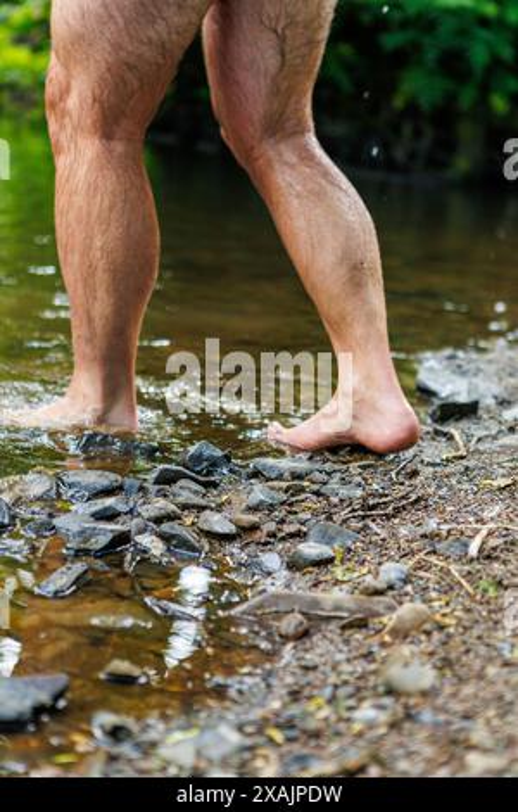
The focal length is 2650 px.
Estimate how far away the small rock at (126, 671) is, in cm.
297.3
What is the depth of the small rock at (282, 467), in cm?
355.6
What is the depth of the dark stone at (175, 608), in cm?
311.2
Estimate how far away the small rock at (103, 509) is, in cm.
333.4
